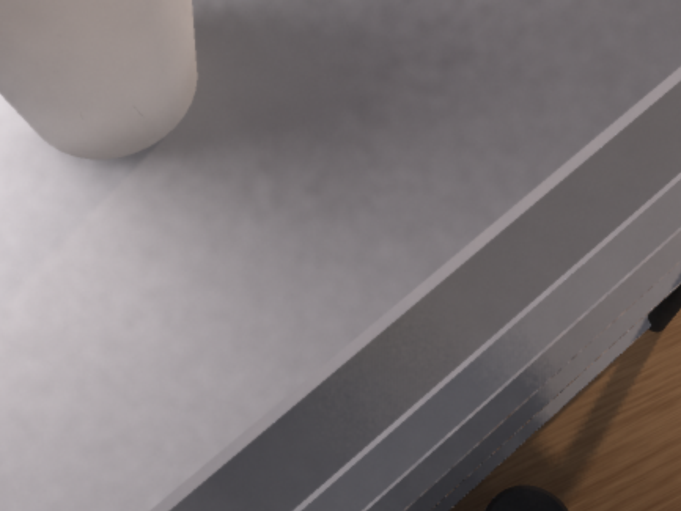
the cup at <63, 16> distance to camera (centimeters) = 20.3
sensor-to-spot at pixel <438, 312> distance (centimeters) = 39.4
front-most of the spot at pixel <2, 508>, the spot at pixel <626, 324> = spot at pixel <2, 508>
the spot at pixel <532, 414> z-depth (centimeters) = 78.0
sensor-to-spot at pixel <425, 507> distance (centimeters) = 75.3
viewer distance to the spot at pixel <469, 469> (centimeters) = 76.4
